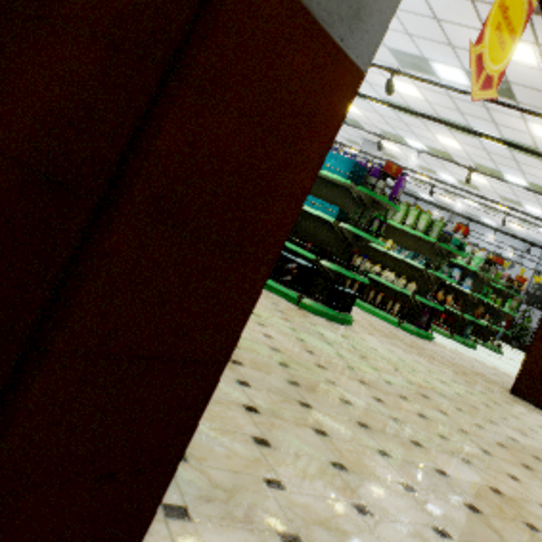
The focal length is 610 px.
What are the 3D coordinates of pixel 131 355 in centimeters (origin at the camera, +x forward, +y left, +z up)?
(156, 30, -19)

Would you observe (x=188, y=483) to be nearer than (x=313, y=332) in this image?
Yes

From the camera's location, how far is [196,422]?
1.88 metres

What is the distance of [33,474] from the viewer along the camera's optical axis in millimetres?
1498

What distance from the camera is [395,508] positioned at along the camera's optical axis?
3.06 metres

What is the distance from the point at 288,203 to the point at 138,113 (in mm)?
552

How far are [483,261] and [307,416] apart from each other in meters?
12.6

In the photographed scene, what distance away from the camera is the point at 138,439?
1718 millimetres

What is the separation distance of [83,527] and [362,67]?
4.64 feet

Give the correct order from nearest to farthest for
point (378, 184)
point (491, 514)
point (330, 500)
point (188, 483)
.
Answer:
point (188, 483), point (330, 500), point (491, 514), point (378, 184)

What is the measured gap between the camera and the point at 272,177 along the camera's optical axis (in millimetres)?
1669

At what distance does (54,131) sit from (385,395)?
15.0 ft

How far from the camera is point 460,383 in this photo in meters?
8.22

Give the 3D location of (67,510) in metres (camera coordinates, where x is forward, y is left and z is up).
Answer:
(1.63, 0.45, -0.55)

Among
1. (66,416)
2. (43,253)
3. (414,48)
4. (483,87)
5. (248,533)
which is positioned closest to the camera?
(43,253)

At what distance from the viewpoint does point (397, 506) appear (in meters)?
3.09

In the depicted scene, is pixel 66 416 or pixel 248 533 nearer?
pixel 66 416

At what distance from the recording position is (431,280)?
12.4 meters

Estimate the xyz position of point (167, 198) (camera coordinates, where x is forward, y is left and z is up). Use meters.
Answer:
(1.43, 0.21, 0.17)

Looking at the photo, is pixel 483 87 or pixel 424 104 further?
pixel 424 104

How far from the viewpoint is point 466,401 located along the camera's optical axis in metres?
7.03

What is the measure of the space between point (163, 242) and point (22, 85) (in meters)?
0.48

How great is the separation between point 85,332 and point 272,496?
5.06 feet
